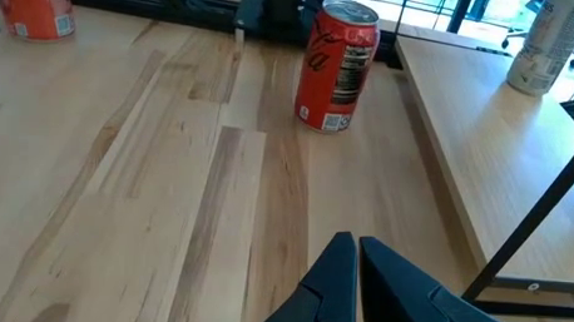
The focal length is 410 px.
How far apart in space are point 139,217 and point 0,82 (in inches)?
8.87

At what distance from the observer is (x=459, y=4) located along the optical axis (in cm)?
234.0

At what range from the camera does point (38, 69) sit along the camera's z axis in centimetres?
44.5

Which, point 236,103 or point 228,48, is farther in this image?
point 228,48

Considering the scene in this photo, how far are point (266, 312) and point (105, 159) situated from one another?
193 mm

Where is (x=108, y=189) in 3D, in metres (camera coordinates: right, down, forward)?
(-0.138, 0.023, 0.331)

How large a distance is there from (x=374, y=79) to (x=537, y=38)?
0.20 m

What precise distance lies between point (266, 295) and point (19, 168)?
219mm

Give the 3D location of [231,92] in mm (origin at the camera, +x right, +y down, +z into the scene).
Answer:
(-61, -76, 469)

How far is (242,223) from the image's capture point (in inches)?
12.68

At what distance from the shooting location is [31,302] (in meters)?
0.25

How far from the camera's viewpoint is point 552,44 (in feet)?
1.46

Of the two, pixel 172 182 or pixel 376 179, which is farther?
pixel 376 179

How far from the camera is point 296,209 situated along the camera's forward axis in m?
0.34

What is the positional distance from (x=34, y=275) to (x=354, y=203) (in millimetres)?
238

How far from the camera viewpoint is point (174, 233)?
306 millimetres

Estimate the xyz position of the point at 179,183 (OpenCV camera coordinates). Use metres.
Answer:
(-0.088, 0.019, 0.347)

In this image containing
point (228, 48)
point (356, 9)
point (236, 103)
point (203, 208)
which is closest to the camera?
point (203, 208)

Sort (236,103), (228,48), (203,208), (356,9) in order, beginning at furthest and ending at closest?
(228,48) > (236,103) > (356,9) > (203,208)

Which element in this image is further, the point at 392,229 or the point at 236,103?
the point at 236,103

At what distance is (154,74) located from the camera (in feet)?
1.56

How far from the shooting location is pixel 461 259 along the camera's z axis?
32.2cm

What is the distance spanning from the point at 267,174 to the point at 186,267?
0.385 feet
